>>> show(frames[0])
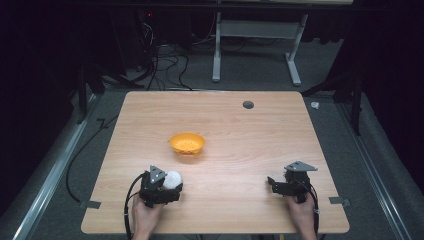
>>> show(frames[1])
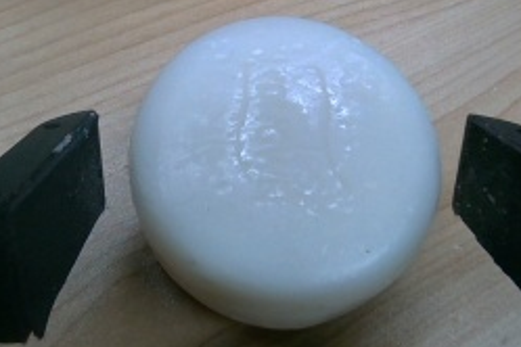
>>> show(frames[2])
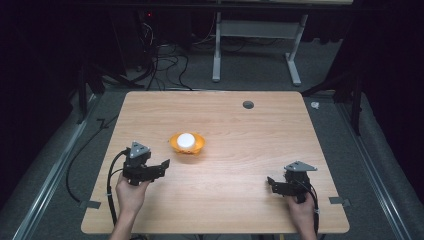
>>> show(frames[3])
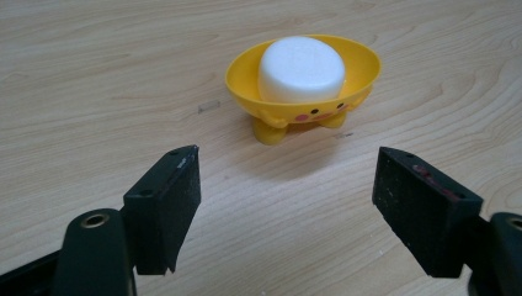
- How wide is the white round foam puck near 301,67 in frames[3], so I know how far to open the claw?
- It measures about 6.3 cm.
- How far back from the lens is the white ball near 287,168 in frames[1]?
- Looks like 8.7 cm.
